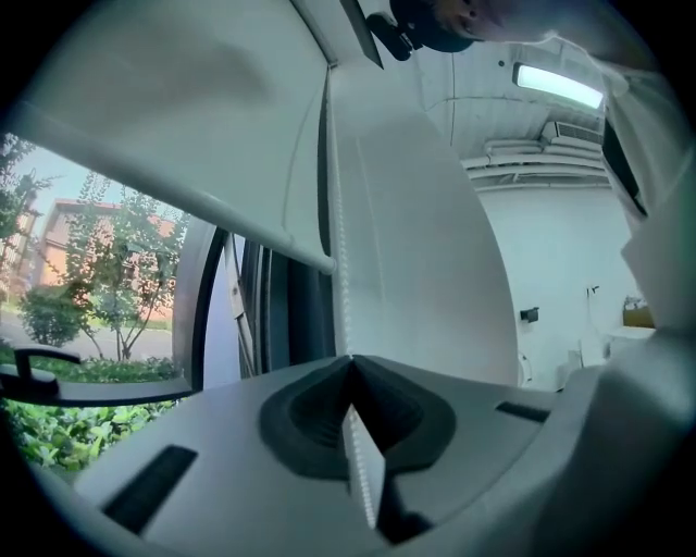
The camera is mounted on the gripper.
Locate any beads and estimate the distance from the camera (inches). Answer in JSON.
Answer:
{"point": [344, 285], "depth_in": 9.0}
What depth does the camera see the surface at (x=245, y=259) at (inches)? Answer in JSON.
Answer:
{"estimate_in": 10.1}
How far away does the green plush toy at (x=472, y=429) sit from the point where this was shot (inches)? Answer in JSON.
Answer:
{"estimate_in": null}
